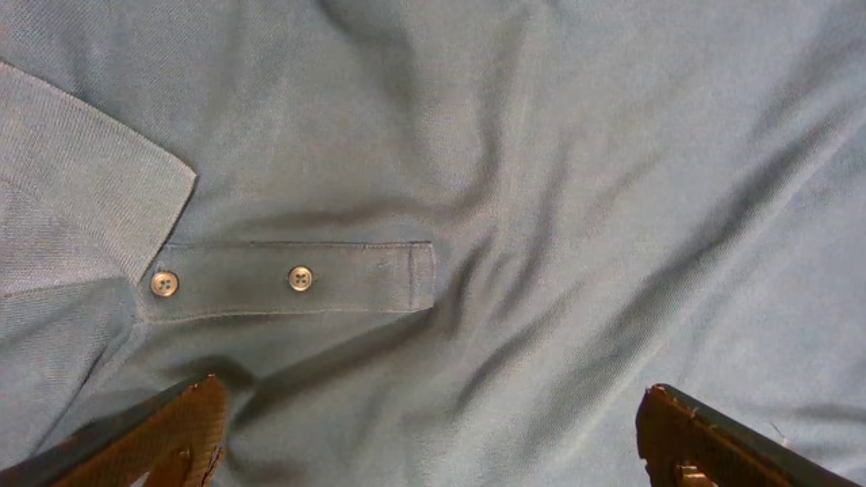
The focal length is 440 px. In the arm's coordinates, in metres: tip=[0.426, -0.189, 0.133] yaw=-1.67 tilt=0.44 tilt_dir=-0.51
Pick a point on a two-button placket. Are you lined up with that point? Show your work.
Two-button placket: at (292, 277)
Spot straight below the gripper: (383, 293)
Error right in the image ~ -0.045 m
Error up in the image ~ 0.009 m
Image right, in the arm's axes = (cos(yaw), sin(yaw)) = (cos(-1.67), sin(-1.67)) = (-0.099, -0.995)
Image up, in the arm's axes = (-sin(yaw), cos(yaw)) = (0.995, -0.099)
Move = error right * image right + error up * image up = -0.045 * (-0.099, -0.995) + 0.009 * (0.995, -0.099) = (0.013, 0.044) m
Target = tip + move = (0.426, -0.189) + (0.013, 0.044) = (0.439, -0.145) m
Distance to move = sqrt(0.013**2 + 0.044**2) = 0.046 m
Lined up (within 0.02 m)? 0.046 >= 0.02, so no
